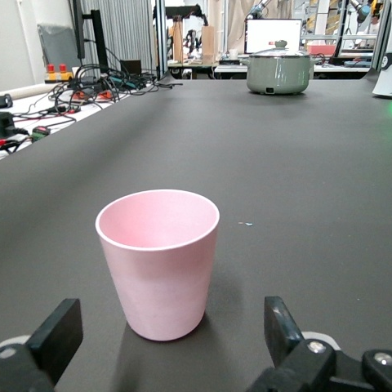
Taking its longest dimension, the cup near <159, 261> measures about 10 cm.
The distance between the lens and the cup near <159, 261> is 17 cm.
The cup near <159, 261> has a width of 7 cm.
